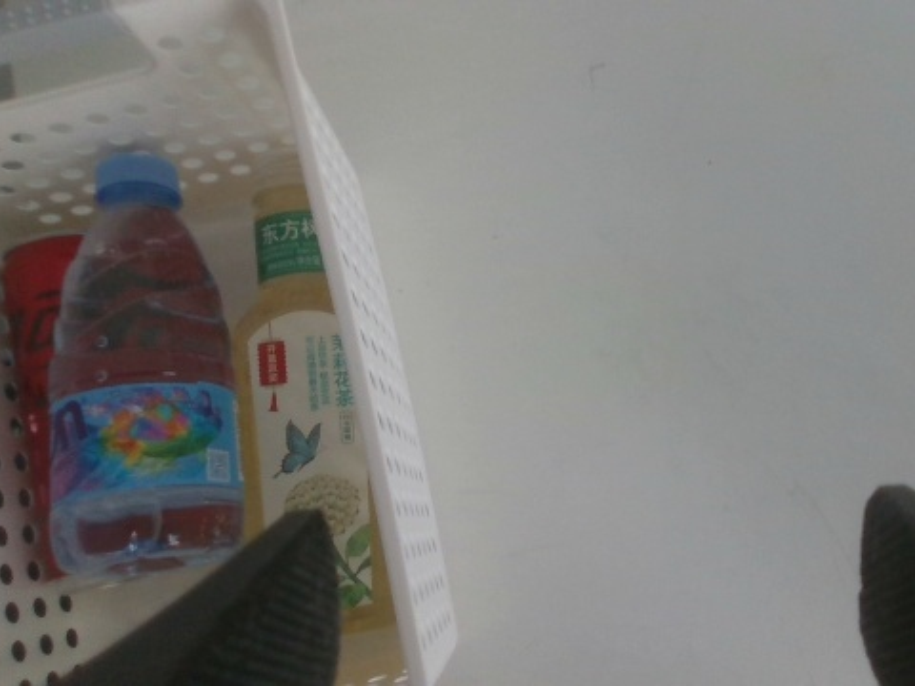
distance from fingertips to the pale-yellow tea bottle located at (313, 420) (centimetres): 22.6
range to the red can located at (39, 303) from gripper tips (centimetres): 32.5
